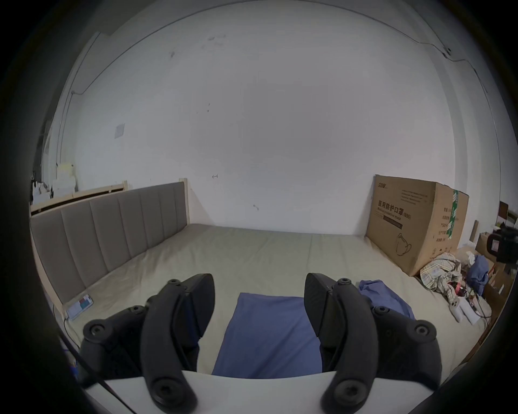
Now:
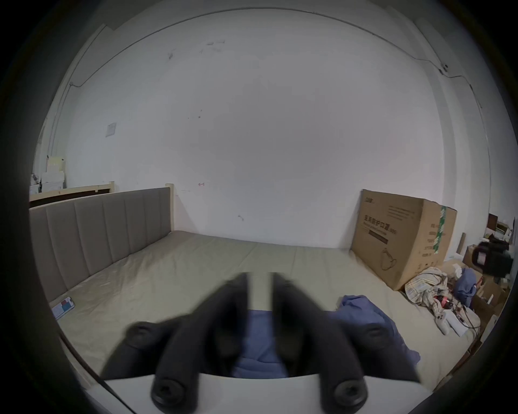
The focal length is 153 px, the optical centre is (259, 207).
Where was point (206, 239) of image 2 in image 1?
[223, 230]
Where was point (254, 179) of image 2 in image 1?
[267, 169]
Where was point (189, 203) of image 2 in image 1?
[204, 196]
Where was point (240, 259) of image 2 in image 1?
[258, 248]
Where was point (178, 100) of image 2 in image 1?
[185, 96]
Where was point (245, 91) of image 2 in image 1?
[251, 82]
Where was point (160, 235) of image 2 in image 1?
[177, 229]
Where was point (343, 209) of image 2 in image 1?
[357, 195]
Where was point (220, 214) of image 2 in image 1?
[235, 205]
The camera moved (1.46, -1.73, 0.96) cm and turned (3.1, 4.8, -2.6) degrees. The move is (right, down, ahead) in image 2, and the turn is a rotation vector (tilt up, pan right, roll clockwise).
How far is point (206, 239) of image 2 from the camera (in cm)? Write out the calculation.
Match in image 1: (223, 230)
Lens distortion: small
Without the rotation = (223, 230) rotated by (-3.1, -4.8, 2.6) degrees = (208, 237)
Shift in x = 208 - 206 = 2 px, too small to triangulate
Estimated depth ~ 106.7 cm
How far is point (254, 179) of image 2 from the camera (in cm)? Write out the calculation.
Match in image 1: (267, 169)
Lens distortion: small
Without the rotation = (267, 169) rotated by (-3.1, -4.8, 2.6) degrees = (256, 178)
Shift in x = 256 - 254 = 2 px, too small to triangulate
Estimated depth ~ 108.4 cm
